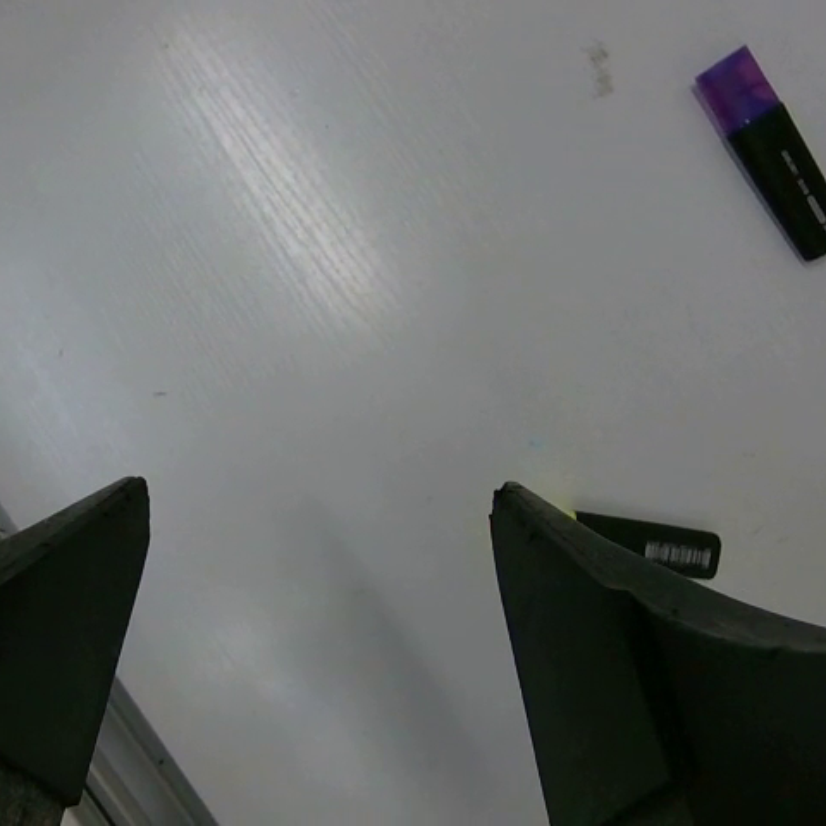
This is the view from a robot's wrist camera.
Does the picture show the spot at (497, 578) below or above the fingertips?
below
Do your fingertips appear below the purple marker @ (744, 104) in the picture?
yes
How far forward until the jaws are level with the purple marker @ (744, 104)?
roughly 0.230 metres
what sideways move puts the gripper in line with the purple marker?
0.191 metres to the right
